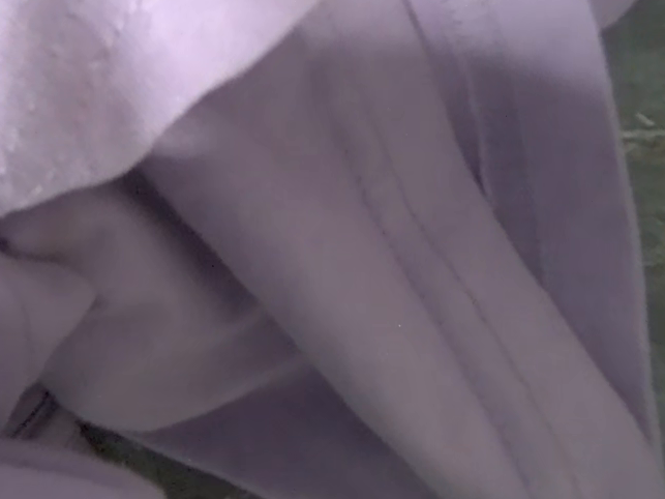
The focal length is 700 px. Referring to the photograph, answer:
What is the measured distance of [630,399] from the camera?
140mm

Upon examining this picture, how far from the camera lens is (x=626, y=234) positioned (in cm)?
13.6

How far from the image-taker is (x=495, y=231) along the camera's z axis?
132mm

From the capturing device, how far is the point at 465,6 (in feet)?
0.41

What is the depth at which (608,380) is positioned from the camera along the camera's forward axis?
14.0 centimetres

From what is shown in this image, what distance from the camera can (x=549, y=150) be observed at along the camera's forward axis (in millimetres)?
132

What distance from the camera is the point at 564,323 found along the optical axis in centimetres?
13.3

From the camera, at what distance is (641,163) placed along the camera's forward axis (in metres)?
0.14
